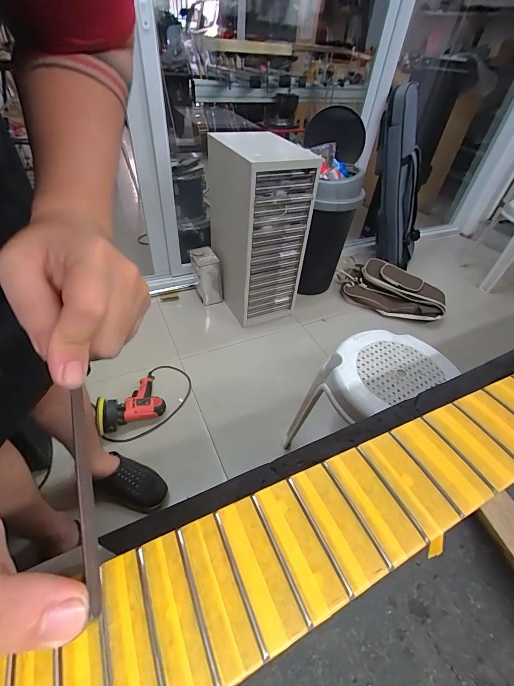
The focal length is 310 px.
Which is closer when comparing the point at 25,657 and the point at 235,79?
the point at 25,657

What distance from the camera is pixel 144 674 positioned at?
101mm

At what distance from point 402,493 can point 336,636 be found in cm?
8.5

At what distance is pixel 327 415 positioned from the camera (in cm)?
94.2

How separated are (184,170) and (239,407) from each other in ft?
4.25

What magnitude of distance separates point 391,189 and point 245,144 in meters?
0.81

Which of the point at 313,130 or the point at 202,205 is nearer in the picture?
the point at 313,130

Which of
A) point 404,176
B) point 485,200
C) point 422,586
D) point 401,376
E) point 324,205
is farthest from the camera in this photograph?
point 485,200

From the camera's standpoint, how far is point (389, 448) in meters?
0.16

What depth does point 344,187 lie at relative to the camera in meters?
1.28

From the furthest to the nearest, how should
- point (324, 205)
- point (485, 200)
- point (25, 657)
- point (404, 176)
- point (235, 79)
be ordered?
1. point (485, 200)
2. point (404, 176)
3. point (235, 79)
4. point (324, 205)
5. point (25, 657)

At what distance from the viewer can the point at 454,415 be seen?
18.2 cm

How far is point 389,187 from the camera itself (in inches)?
65.30

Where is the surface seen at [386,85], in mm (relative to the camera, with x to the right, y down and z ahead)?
(597, -1190, 1425)

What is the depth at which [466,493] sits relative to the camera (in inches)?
5.88

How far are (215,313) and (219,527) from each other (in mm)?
1512

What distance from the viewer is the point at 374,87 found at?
144.6cm

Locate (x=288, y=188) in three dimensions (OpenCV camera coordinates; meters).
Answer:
(0.115, -0.554, 1.107)

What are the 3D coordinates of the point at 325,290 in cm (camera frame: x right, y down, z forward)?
(38.9, -30.1, 175.5)

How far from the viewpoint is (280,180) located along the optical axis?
1.08 metres

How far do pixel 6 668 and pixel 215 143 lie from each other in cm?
143.5

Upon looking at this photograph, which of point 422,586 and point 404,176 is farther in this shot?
point 404,176

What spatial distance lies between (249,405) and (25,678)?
128.2 centimetres
